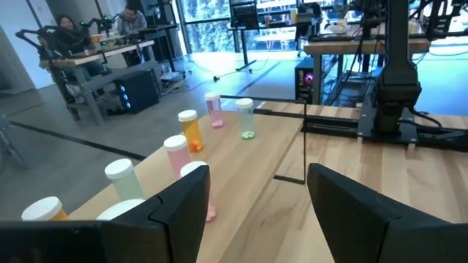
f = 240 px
Are my fingertips within 80 mm of the pink bottle @ (x=176, y=142)?
=> no
For the white cap @ (x=42, y=210), what's the left/right correction for the gripper?
=> 174 mm to the left
Tell me whether the jaws would still fall short of the white cap @ (x=42, y=210) once pushed 100 mm along their axis.
=> no
Up or down from the gripper's aim in the wrist cam: how far to the white cap @ (x=42, y=210)?
=> 74 mm down
